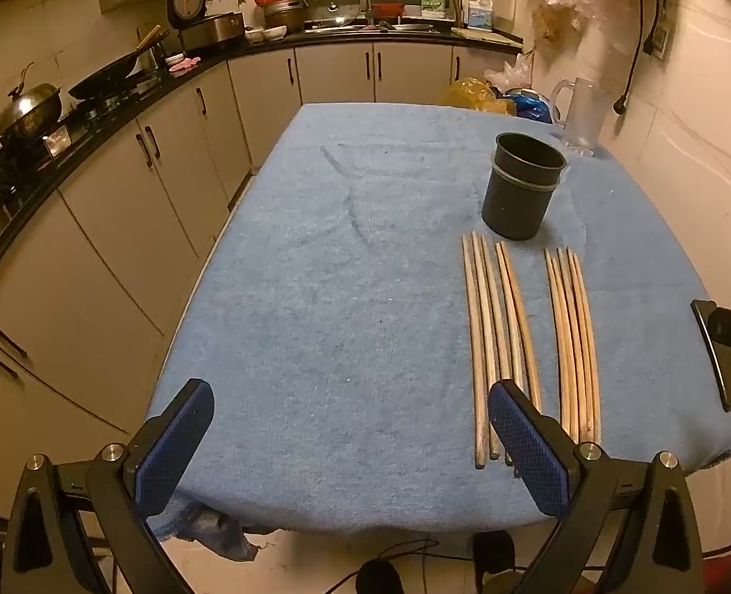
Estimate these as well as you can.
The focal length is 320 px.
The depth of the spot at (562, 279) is 29.6 centimeters.
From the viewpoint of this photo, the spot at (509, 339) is 25.5 centimeters away.
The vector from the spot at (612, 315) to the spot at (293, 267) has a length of 33.4 centimeters.
